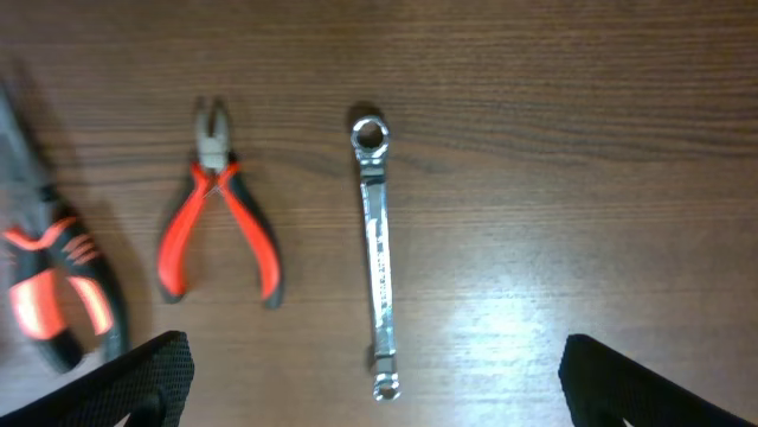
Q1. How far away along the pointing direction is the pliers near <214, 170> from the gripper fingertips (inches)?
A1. Approximately 4.4 inches

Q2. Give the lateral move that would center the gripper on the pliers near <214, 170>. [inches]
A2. 3.2 inches to the left

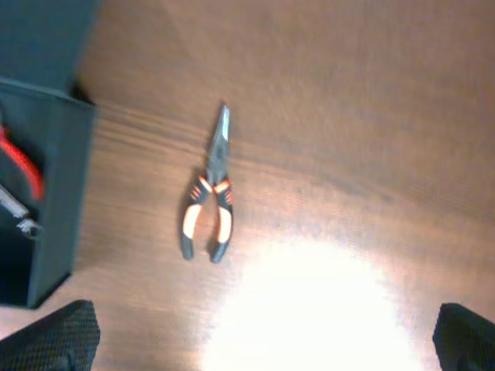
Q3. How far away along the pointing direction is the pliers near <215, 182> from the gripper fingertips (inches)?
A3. Approximately 10.6 inches

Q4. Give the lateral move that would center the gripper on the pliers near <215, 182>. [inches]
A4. 2.2 inches to the left

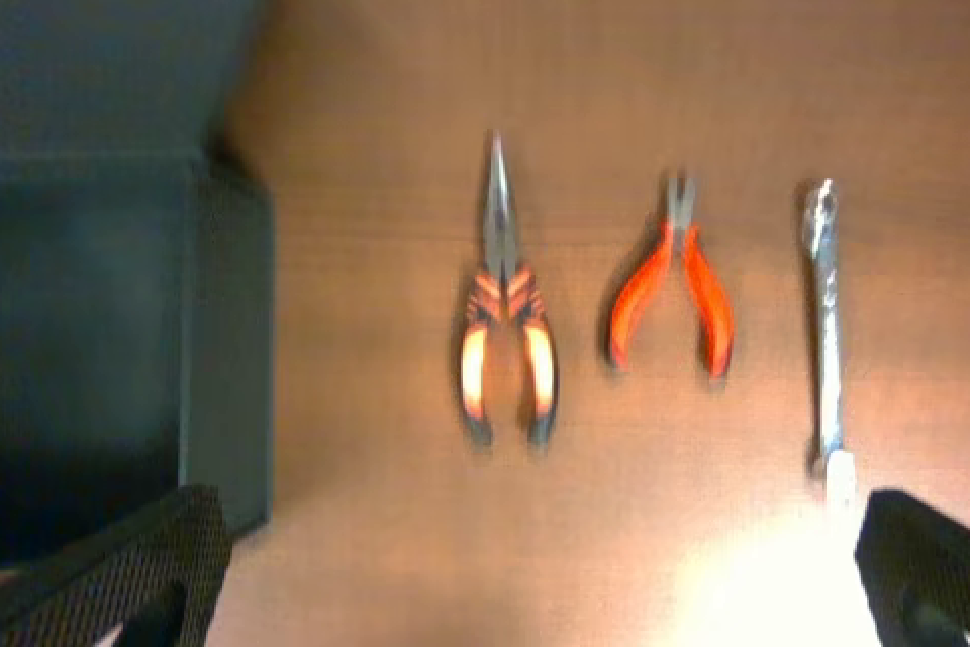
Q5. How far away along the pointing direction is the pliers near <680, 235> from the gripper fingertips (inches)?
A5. Approximately 10.7 inches

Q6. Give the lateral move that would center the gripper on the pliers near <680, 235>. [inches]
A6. 3.0 inches to the right

